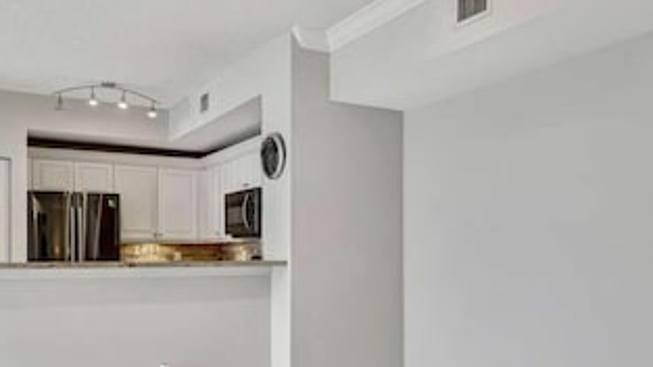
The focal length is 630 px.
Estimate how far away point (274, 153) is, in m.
4.316
